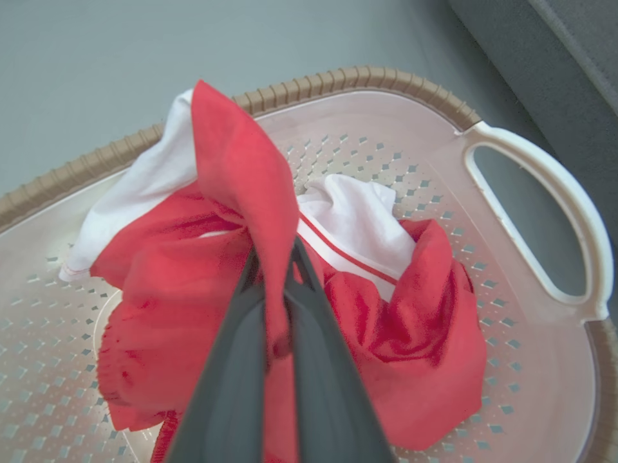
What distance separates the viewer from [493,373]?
20.3cm

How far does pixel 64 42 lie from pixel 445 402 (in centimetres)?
45.5

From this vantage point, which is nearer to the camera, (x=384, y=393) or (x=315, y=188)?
(x=384, y=393)

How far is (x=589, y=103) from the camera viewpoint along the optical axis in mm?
263

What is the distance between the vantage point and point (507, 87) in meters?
0.384

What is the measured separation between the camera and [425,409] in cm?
15.8

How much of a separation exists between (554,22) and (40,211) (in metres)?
0.377

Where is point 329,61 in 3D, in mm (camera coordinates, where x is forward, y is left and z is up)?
(348, -24, 191)

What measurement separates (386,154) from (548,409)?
0.166m

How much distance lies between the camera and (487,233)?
18.9 cm

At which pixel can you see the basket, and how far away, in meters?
[364,81], 0.166 meters

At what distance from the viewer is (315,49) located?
1.143ft

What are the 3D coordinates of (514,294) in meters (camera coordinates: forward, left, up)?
(0.189, -0.120, -0.037)

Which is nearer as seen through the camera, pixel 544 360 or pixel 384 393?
pixel 384 393

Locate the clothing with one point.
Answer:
(235, 181)

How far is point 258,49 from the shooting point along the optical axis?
0.336 m

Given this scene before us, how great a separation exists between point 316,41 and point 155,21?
18.0cm

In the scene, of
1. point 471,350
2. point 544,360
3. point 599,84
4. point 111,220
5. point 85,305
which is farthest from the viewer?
point 599,84

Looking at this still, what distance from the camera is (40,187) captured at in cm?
11.9
